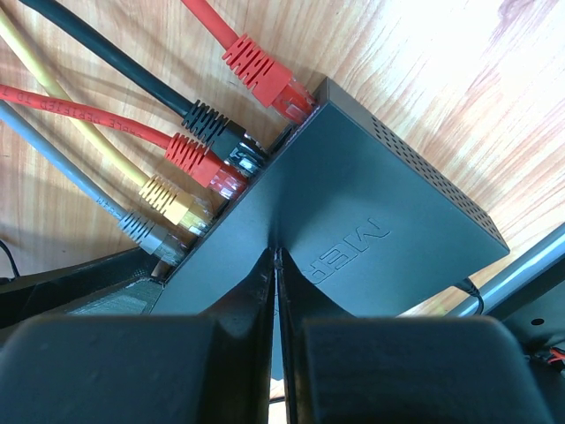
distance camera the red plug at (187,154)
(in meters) 0.135 m.
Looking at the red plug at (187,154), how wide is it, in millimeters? 14 mm.
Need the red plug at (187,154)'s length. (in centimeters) 3.4 cm.
